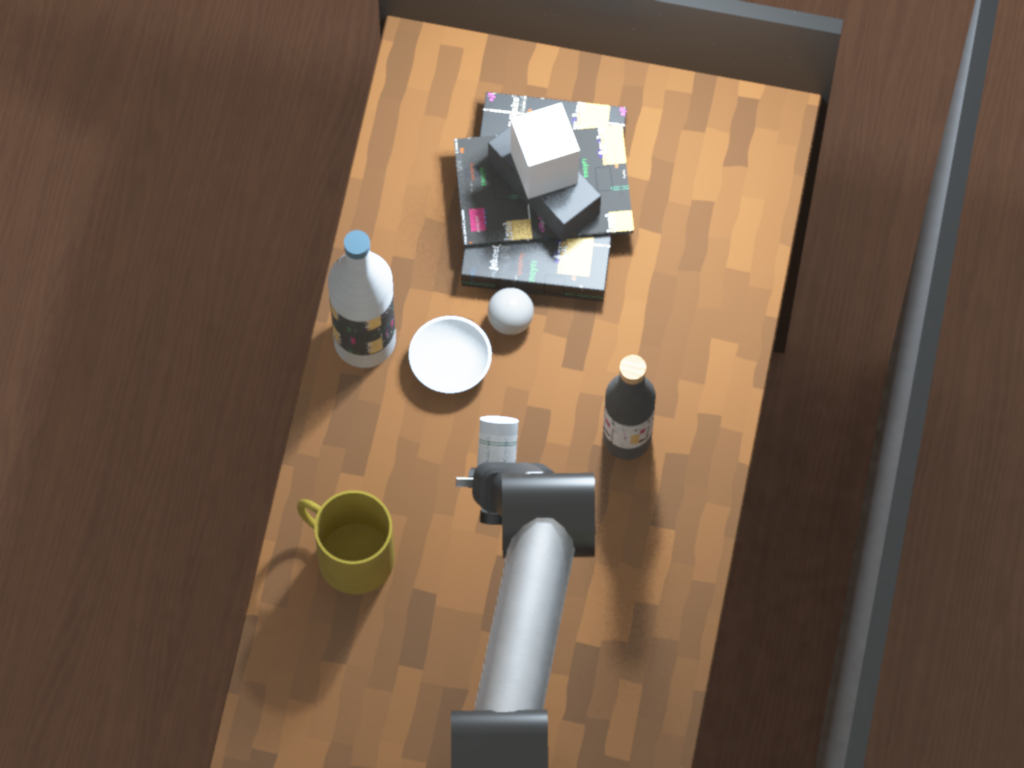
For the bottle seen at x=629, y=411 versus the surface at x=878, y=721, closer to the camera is the bottle seen at x=629, y=411.
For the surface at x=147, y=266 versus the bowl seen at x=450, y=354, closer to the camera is the bowl seen at x=450, y=354.
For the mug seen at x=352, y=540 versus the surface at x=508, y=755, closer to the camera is the surface at x=508, y=755.
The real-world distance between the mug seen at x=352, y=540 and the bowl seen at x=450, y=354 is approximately 0.3 m.
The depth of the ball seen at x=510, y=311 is 5.0 m.
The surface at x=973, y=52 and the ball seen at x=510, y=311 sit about 0.7 m from each other.
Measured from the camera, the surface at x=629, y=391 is 4.8 m away.
